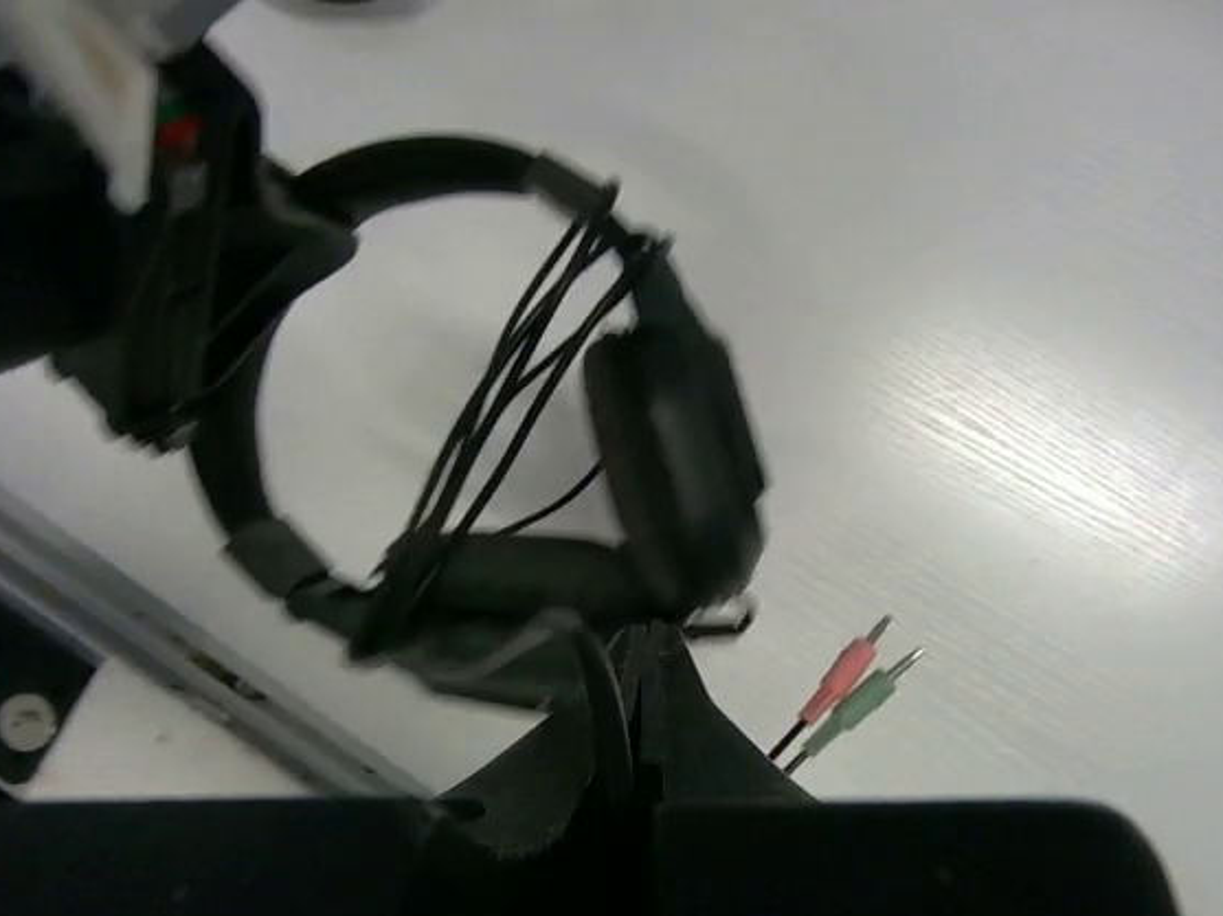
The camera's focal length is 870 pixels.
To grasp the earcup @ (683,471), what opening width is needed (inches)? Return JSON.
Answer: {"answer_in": 1.8}
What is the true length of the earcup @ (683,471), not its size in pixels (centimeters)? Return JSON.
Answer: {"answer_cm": 8.0}
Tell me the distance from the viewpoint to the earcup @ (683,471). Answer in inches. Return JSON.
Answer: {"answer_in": 9.4}
